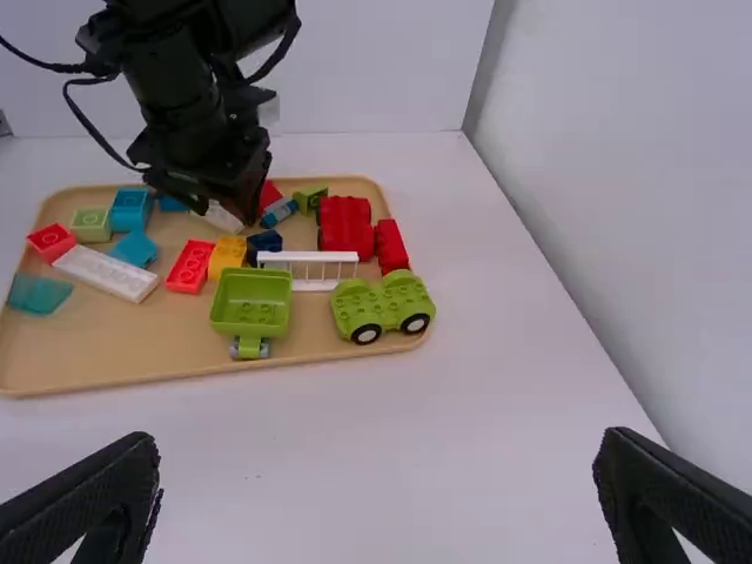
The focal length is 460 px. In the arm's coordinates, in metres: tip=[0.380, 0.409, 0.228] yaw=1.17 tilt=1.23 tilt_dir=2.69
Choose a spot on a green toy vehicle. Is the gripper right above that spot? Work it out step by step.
Green toy vehicle: pixel (367, 310)
Where the gripper would land: below the image
Gap right in the image ≈ 0.018 m
Gap up in the image ≈ 0.245 m
Image right, in the arm's axes = (cos(yaw), sin(yaw)) = (cos(1.17), sin(1.17)) = (0.390, 0.921)
Image up, in the arm's axes = (-sin(yaw), cos(yaw)) = (-0.921, 0.390)
Move = gap right · image right + gap up · image up = 0.018 · (0.390, 0.921) + 0.245 · (-0.921, 0.390) = (-0.219, 0.112) m
Goal = tip + move = (0.380, 0.409) + (-0.219, 0.112) = (0.161, 0.521) m
Length of the move = √((-0.219)² + 0.112²) = 0.246 m
Lined up (within 0.02 m)? 0.246 ≥ 0.02, so no
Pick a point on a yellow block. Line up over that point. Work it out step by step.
Yellow block: pixel (228, 255)
Where the gripper would land: below the image
Gap right in the image ≈ -0.122 m
Gap up in the image ≈ 0.303 m
Image right, in the arm's axes = (cos(yaw), sin(yaw)) = (cos(1.17), sin(1.17)) = (0.390, 0.921)
Image up, in the arm's axes = (-sin(yaw), cos(yaw)) = (-0.921, 0.390)
Move = gap right · image right + gap up · image up = -0.122 · (0.390, 0.921) + 0.303 · (-0.921, 0.390) = (-0.327, 0.006) m
Goal = tip + move = (0.380, 0.409) + (-0.327, 0.006) = (0.053, 0.415) m
Length of the move = √((-0.327)² + 0.006²) = 0.327 m
Lined up already (within 0.02 m)? 0.327 ≥ 0.02, so no
